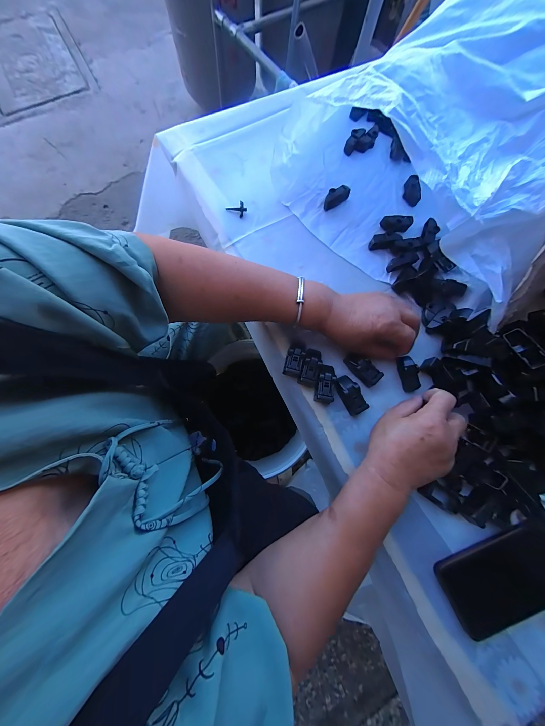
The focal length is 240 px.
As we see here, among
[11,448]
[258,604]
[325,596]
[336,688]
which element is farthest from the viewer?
[336,688]

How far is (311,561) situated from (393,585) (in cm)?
13.5

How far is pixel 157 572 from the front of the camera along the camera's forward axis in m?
0.195

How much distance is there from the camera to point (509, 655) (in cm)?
26.7

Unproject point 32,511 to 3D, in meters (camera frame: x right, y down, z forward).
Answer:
(-0.153, 0.095, 0.155)

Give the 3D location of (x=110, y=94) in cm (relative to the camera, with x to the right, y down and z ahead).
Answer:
(-75.8, -125.3, 113.2)

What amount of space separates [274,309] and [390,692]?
3.567ft

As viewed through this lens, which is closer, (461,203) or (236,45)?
(461,203)

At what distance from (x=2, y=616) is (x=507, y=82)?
2.000 feet

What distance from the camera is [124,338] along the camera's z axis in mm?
225

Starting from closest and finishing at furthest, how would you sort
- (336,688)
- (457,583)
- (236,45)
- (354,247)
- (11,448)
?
(11,448) < (457,583) < (354,247) < (336,688) < (236,45)

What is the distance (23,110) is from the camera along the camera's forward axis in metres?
1.083

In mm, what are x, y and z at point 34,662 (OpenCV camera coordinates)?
(-117, 148, 120)

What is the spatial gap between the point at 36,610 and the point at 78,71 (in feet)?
6.424

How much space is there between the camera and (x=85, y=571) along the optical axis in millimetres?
155

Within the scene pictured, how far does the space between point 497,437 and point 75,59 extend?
207.5 cm

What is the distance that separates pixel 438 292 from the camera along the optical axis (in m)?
0.341

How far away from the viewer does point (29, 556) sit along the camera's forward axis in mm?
143

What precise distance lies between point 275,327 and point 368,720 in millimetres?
1079

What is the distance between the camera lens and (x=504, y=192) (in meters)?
0.266

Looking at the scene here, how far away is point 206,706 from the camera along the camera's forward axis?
14.5cm

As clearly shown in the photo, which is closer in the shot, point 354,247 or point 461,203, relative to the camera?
point 461,203

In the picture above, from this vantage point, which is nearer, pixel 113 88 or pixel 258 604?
pixel 258 604
